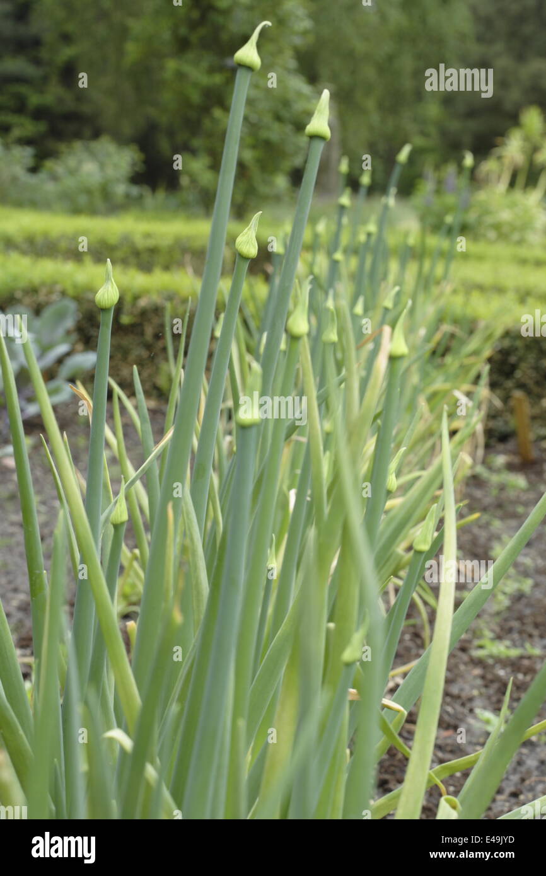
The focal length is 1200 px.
Does the wooden stake at column 523, row 426 have a width larger than 0.11 m? (yes/no) no
What's the overall length of the pointed flower bud at column 251, row 397? (Unit: metres) 0.06
how big is the wooden stake at column 523, row 426 lengthwise
(Unit: metres) 0.25
From this vantage point, how far off is the pointed flower bud at column 251, row 397? (Unit: metres) 1.02
